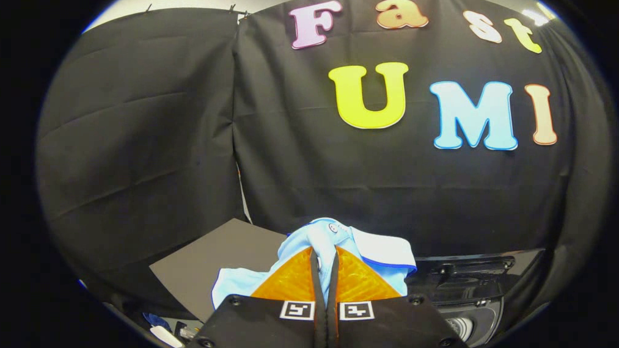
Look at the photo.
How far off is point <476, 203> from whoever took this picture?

~58.9 cm.

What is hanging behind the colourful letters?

Black cloth curtains.

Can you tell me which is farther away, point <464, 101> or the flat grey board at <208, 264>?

Point <464, 101>.

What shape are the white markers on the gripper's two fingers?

They are roughly rectangular, with black patterns on them.

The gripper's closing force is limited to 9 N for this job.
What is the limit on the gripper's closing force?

The closing force is limited to 9 N.

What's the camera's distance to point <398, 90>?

~65.0 cm.

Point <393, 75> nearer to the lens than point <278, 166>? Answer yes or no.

Yes.

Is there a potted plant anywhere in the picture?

No, there is no potted plant in view.

